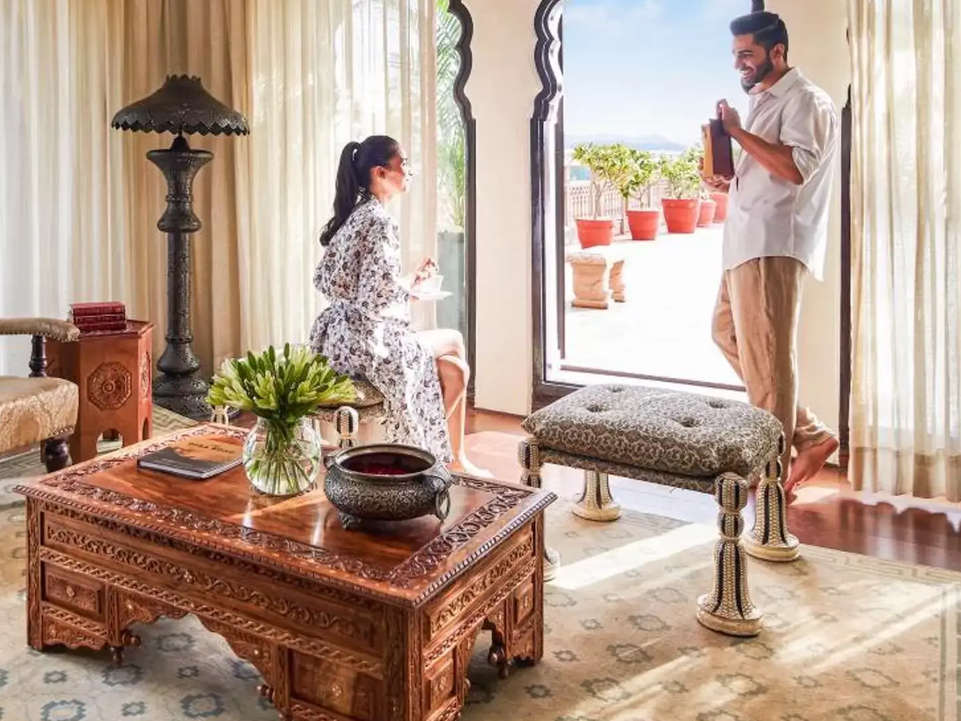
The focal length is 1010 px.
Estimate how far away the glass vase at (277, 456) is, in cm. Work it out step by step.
Opposite edges: (265, 419), (265, 494)
Actual span ~ 17.8 cm
Span in pixels = 494 - 419 = 75 px
Depth = focal length * actual span / span in pixels = 1010 * 17.8 / 75 = 239.7 cm
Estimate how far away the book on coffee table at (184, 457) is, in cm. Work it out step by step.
Opposite edges: (138, 466), (242, 445)
Actual span ~ 28.0 cm
Span in pixels = sqrt((242 - 138)**2 + (466 - 445)**2) = 106 px
Depth = focal length * actual span / span in pixels = 1010 * 28.0 / 106 = 266.8 cm
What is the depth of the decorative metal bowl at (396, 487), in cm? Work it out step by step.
Opposite edges: (324, 487), (450, 487)
Actual span ~ 26.9 cm
Span in pixels = 450 - 324 = 126 px
Depth = focal length * actual span / span in pixels = 1010 * 26.9 / 126 = 215.6 cm
